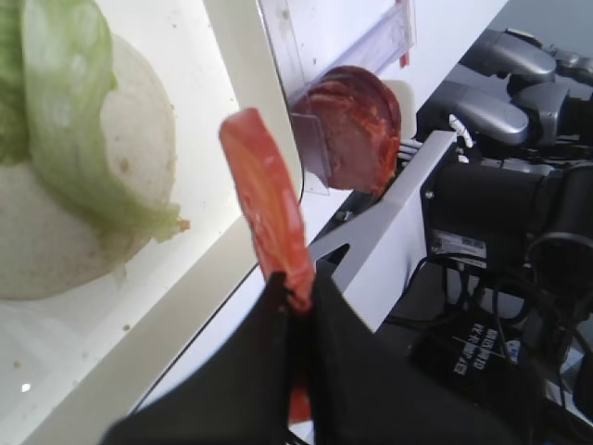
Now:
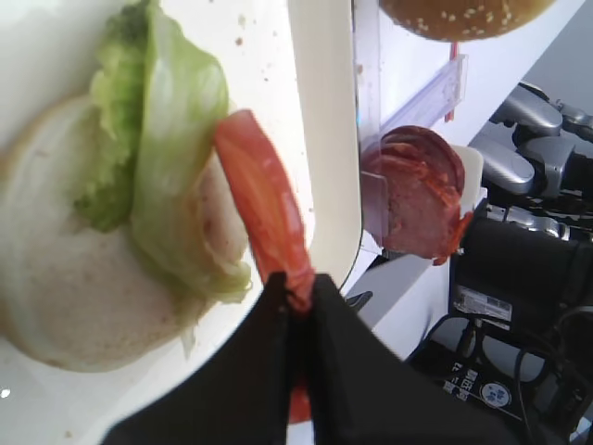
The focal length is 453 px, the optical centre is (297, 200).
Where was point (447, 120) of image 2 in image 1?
[402, 65]
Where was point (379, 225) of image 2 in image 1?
[321, 165]
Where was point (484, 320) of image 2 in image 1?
[463, 261]
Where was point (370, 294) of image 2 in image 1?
[346, 247]
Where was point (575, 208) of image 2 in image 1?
[574, 153]
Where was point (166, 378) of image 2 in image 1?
[115, 313]
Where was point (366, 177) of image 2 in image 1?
[300, 118]
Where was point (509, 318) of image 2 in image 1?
[484, 256]
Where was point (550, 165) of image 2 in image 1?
[545, 112]
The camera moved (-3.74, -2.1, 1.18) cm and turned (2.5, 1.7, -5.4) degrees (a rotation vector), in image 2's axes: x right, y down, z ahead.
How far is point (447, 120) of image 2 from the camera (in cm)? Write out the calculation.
In image 1: (402, 65)
Lens distortion: small
With the camera's turn undone = (402, 65) rotated by (-2.5, -1.7, 5.4) degrees = (398, 97)
Disparity in x = 398 − 447 = -49 px
Pixels from centre = 398 − 297 = 101 px
Depth = (focal length × move right − pixels from centre × move ahead) ÷ disparity = (453 × (-3.74) − 101 × 1.18) ÷ (-49) = (-1694.22 − 119.18) ÷ (-49) = -1813.4 ÷ (-49) = 37.0 cm
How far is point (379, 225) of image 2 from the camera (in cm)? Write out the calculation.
In image 1: (321, 165)
Lens distortion: small
With the camera's turn undone = (321, 165) rotated by (-2.5, -1.7, 5.4) degrees = (310, 187)
Disparity in x = 310 − 379 = -69 px
Pixels from centre = 310 − 297 = 13 px
Depth = (focal length × move right − pixels from centre × move ahead) ÷ disparity = (453 × (-3.74) − 13 × 1.18) ÷ (-69) = (-1694.22 − 15.34) ÷ (-69) = -1709.56 ÷ (-69) = 24.8 cm
